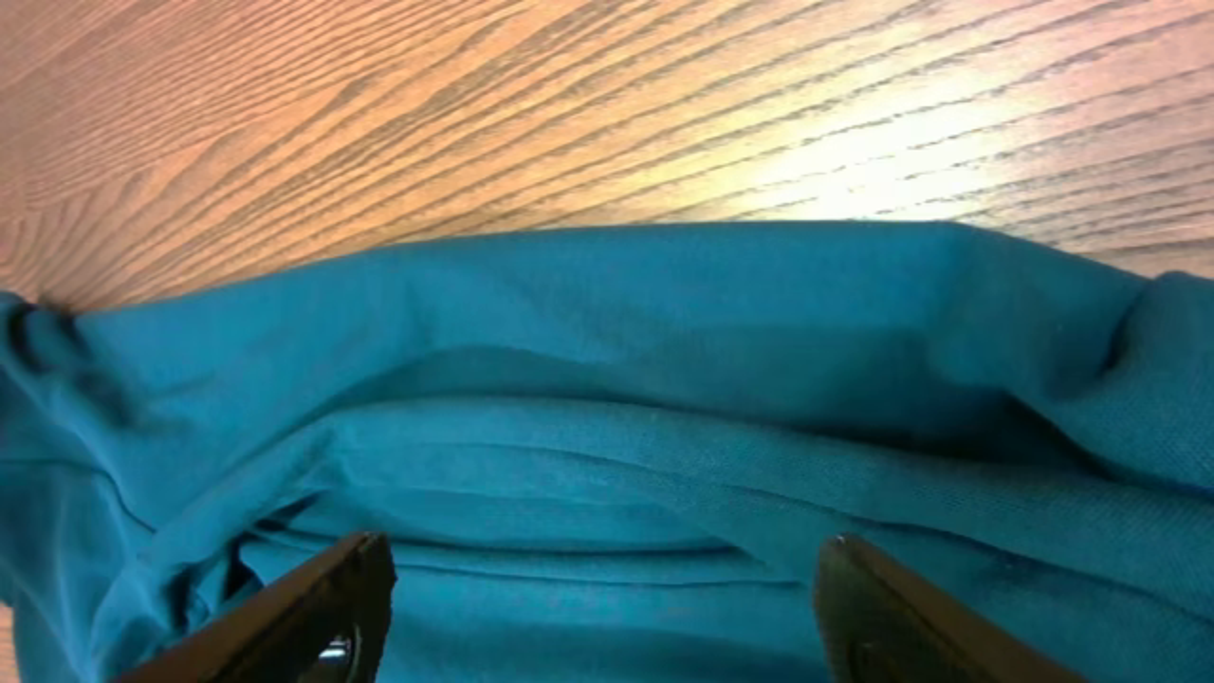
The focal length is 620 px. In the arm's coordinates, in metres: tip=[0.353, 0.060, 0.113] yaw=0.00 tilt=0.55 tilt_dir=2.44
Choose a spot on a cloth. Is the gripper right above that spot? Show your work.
Cloth: pixel (613, 408)
Where the gripper would land: (736, 436)
Error right in the image ~ -0.043 m
Error up in the image ~ 0.003 m
Image right, in the arm's axes = (cos(yaw), sin(yaw)) = (cos(0.00), sin(0.00)) = (1.000, 0.000)
Image up, in the arm's axes = (-sin(yaw), cos(yaw)) = (0.000, 1.000)
Move = error right * image right + error up * image up = -0.043 * (1.000, 0.000) + 0.003 * (0.000, 1.000) = (-0.043, 0.003) m
New position = tip + move = (0.353, 0.060) + (-0.043, 0.003) = (0.310, 0.063) m
Distance to move = sqrt((-0.043)**2 + 0.003**2) = 0.043 m
Lined up (within 0.02 m)? 0.043 >= 0.02, so no
